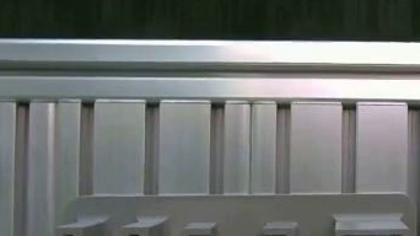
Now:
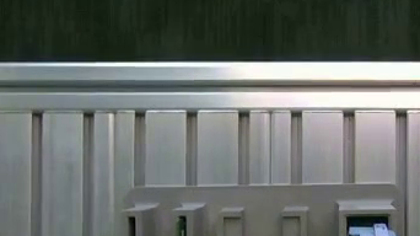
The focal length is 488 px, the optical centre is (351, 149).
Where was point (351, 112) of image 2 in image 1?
[353, 104]
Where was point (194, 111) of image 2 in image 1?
[156, 101]
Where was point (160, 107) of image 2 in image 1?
[113, 95]
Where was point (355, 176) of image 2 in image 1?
[356, 184]
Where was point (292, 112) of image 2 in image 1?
[279, 103]
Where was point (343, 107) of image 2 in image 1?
[342, 98]
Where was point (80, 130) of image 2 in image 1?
[12, 124]
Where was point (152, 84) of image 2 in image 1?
[104, 66]
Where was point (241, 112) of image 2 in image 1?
[214, 103]
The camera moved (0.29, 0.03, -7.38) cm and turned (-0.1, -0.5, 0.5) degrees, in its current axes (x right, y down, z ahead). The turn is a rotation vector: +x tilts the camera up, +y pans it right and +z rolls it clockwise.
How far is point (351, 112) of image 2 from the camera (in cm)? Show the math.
In image 1: (353, 104)
Lens distortion: small
Corrected for the turn = (353, 104) rotated by (0.1, 0.5, -0.5) degrees = (357, 103)
Parallax in y = 103 - 112 = -9 px, too small to triangulate
Depth by eye ≈ 37.2 cm
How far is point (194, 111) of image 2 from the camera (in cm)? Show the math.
In image 1: (156, 101)
Lens distortion: small
Corrected for the turn = (156, 101) rotated by (0.1, 0.5, -0.5) degrees = (160, 102)
Parallax in x = 160 - 194 = -34 px
Pixels from centre = 160 - 351 = -191 px
Depth = (focal length · move right - pixels from centre · move ahead) / parallax = (488 · 0.29 - (-191) · (-7.38)) / (-34) = (141.52 - 1409.58) / (-34) = -1268.06 / (-34) = 37.3 cm
